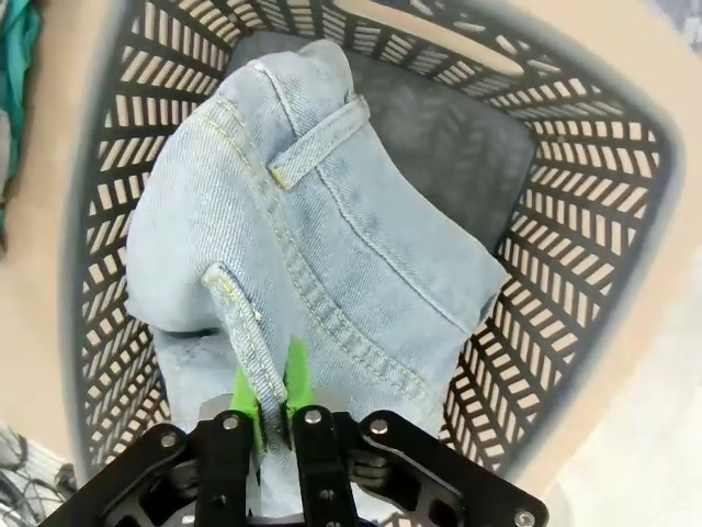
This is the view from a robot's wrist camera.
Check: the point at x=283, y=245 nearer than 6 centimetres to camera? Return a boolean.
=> false
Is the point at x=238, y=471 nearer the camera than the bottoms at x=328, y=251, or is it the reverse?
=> Going with the point at x=238, y=471.
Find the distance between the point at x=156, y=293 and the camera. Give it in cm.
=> 13 centimetres from the camera.
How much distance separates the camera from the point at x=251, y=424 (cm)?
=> Looks like 10 centimetres.
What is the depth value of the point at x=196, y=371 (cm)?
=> I'd say 15 centimetres.
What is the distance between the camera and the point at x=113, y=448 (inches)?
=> Around 8 inches.
